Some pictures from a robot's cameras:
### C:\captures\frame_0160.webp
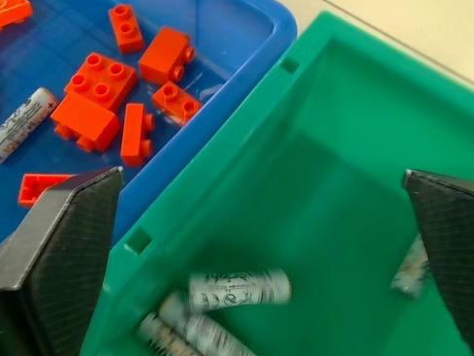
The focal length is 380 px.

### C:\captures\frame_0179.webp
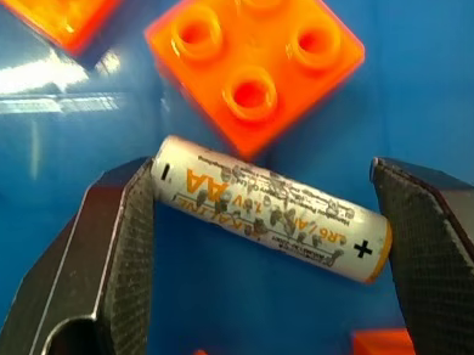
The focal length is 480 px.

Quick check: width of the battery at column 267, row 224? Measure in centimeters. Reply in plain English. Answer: It's about 1.4 cm across.
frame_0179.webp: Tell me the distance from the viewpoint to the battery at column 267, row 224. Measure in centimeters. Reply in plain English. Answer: Somewhere near 9.5 cm.
